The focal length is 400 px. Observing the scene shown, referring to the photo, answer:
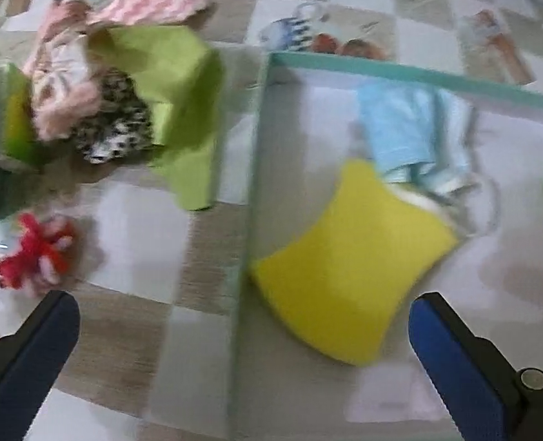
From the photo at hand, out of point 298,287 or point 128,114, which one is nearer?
point 298,287

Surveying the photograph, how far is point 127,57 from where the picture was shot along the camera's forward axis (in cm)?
22.4

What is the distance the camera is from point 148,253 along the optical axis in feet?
0.725

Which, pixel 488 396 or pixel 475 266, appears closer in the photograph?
pixel 488 396

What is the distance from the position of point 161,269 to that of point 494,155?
9.45 inches

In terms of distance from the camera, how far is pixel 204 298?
21.4cm

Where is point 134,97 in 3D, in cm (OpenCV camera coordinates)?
(-8.2, -7.3, 21.9)

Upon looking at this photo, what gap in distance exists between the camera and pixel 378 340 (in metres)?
0.180

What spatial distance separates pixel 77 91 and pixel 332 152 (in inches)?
6.25

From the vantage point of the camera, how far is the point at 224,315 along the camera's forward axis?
21.1 cm

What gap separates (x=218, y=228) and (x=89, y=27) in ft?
0.492

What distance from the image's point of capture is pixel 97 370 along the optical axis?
19.3cm

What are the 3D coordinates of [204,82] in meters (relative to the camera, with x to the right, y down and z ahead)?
(-0.044, -0.091, 0.249)

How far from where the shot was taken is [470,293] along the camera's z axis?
0.218 meters

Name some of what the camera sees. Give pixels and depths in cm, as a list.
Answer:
- yellow sponge (349, 269): 18.9 cm
- teal-rimmed tray (534, 303): 21.6 cm

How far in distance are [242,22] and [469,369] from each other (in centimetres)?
29.9

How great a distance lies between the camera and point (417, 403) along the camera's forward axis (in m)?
0.194

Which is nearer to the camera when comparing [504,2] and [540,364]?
[540,364]
